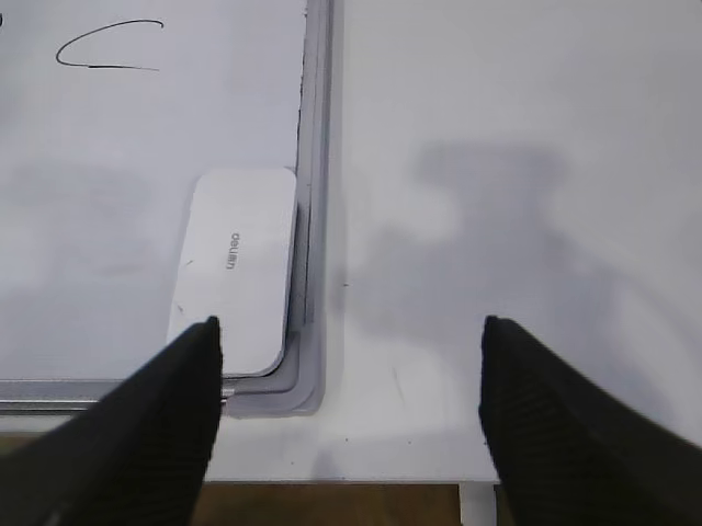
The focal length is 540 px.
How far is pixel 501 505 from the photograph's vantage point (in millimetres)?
285

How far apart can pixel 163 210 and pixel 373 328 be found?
0.160 metres

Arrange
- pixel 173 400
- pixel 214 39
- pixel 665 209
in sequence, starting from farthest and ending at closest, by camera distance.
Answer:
1. pixel 214 39
2. pixel 665 209
3. pixel 173 400

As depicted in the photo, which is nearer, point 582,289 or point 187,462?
point 187,462

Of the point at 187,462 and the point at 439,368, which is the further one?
the point at 439,368

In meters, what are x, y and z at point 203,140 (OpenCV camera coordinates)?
(-0.107, -0.073, 0.386)

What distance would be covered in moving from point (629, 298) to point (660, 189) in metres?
0.087

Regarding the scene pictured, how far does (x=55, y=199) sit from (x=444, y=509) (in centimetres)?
31.3

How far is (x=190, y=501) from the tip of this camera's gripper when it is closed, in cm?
4.2

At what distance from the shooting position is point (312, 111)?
393 millimetres

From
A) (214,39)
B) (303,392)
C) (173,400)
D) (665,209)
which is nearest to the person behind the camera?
(173,400)

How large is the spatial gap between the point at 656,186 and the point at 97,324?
36.8 centimetres

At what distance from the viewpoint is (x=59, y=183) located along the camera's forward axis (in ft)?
1.225

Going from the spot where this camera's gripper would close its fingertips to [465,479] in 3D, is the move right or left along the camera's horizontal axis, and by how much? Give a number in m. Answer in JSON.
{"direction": "right", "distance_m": 0.060}

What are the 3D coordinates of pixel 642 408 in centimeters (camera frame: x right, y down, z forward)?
(15.8, 9.0, 29.7)

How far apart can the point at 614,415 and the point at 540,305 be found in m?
0.259

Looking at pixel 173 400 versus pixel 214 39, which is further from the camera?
pixel 214 39

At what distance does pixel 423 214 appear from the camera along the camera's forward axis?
36.3cm

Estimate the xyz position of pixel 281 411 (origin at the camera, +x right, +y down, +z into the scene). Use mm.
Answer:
(-39, 90, 289)

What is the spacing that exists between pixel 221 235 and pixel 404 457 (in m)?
0.160

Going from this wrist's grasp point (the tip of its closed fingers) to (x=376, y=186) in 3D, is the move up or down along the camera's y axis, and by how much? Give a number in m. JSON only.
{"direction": "up", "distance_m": 0.065}

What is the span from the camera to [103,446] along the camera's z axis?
0.073 metres

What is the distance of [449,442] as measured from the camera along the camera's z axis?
0.294m

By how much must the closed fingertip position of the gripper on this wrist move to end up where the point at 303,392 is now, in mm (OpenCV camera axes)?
(-26, 55, 169)

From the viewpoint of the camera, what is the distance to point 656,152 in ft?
1.236

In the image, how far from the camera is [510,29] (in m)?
0.443

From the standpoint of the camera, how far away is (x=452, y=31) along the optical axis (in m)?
0.445
